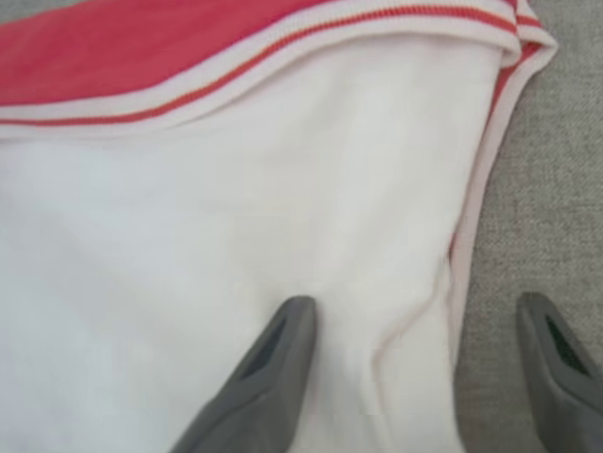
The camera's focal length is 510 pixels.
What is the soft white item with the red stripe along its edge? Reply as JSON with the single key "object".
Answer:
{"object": "cloth"}
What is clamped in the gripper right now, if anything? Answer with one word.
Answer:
Nothing
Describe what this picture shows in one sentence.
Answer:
A white piece of fabric with red and white trim lies folded on a grey woven surface, with the two dark fingers of an open gripper above it.
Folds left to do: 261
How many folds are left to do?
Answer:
There are 261 folds left to do.
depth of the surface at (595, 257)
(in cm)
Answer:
Roughly 9.4 centimeters.
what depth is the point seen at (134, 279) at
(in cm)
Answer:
Somewhere near 12.3 centimeters.
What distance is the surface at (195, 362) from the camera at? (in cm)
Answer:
It's 10.9 centimeters away.
